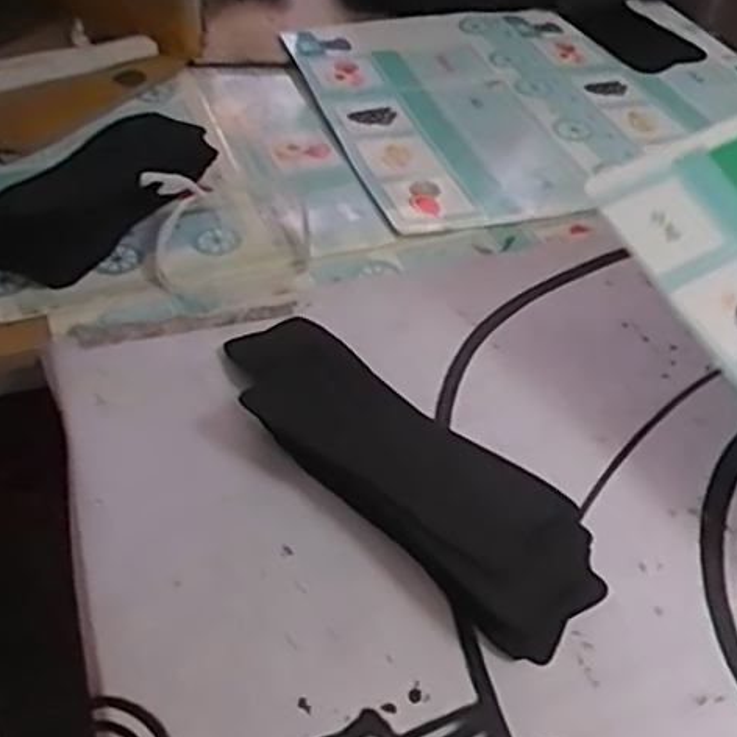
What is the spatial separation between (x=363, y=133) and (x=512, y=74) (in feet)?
0.65

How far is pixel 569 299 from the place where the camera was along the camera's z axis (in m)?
0.69

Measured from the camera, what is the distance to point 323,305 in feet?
2.25

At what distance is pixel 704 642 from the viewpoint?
48.6 cm

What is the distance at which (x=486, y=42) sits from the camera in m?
0.99

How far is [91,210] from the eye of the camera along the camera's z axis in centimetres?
65.8

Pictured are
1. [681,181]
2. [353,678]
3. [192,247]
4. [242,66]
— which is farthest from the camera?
[242,66]

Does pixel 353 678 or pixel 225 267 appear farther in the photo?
pixel 225 267

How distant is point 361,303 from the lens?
68.3cm

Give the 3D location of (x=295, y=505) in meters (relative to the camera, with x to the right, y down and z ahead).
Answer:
(-0.044, 0.082, 0.535)

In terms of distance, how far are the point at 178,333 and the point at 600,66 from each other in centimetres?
57.4

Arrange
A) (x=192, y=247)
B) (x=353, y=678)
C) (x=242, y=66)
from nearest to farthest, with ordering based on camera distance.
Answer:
(x=353, y=678), (x=192, y=247), (x=242, y=66)

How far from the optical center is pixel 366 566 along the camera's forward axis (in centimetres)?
51.2

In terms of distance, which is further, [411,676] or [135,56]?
[135,56]

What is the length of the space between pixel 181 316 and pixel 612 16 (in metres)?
0.72

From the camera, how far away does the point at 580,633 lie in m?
0.49

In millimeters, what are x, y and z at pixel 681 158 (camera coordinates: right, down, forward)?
(213, -143, 606)

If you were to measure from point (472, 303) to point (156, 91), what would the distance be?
0.47m

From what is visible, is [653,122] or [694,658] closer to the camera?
[694,658]

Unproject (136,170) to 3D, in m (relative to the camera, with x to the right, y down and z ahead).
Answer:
(-0.180, -0.154, 0.687)

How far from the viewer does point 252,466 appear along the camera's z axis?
22.05 inches

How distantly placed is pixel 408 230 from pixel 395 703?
0.41 metres

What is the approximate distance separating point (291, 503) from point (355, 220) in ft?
1.01
